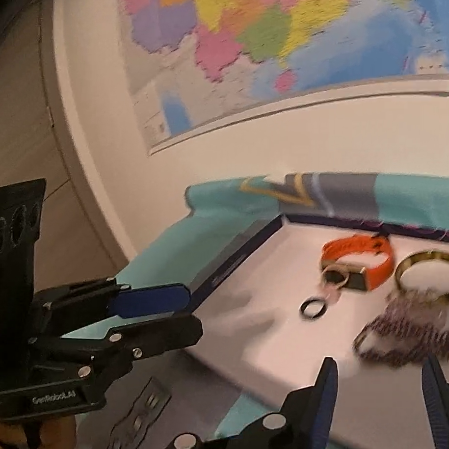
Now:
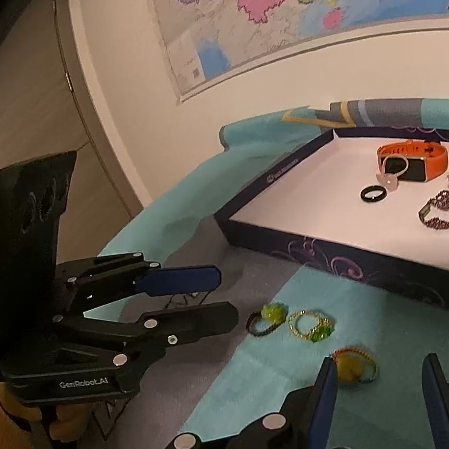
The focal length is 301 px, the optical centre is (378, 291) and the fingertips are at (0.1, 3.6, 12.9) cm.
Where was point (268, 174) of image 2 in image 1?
[213, 277]
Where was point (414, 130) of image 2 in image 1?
[361, 223]
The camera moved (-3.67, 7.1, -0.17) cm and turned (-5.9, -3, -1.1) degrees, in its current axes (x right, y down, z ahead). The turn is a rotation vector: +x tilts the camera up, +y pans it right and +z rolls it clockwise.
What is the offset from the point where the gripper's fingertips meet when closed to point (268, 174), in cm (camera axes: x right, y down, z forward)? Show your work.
Match in image 1: (213, 277)
Lens distortion: too large to triangulate
Depth ≈ 26.7 cm
Right of the camera ≈ -10.9 cm
Down from the camera ≈ -11.5 cm
Offset = (right, down, depth) - fingertips = (-10.9, -11.5, 26.7) - (0.1, 3.6, 12.9) = (-11.0, -15.1, 13.8) cm
Would closing now pinch that exact spot? no
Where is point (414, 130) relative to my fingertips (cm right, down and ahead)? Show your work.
Match in image 1: (361, 223)
Lens distortion: too large to triangulate
Depth ≈ 27.8 cm
Right of the camera ≈ 3.7 cm
Down from the camera ≈ -16.6 cm
Offset = (right, down, depth) - fingertips = (3.7, -16.6, 27.8) - (0.1, 3.6, 12.9) = (3.6, -20.2, 14.9) cm
Would closing now pinch that exact spot? no
